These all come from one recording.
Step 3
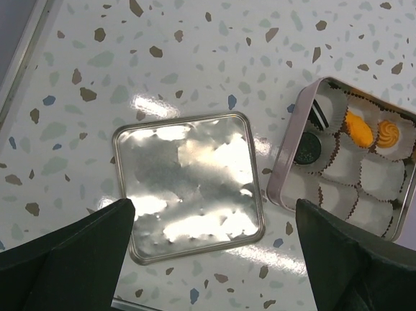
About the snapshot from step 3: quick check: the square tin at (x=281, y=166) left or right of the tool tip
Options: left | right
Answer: right
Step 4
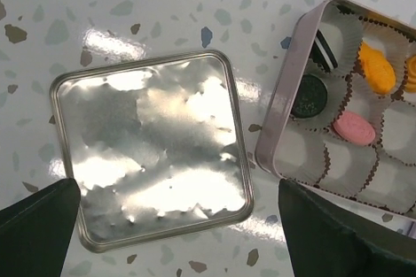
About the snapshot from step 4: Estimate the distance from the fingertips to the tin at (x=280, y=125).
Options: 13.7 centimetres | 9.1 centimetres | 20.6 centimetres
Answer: 20.6 centimetres
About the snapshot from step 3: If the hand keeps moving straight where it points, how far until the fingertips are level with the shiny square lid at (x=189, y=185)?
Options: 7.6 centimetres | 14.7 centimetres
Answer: 14.7 centimetres
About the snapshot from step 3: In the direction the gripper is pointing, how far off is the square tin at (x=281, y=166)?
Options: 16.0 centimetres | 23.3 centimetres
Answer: 16.0 centimetres
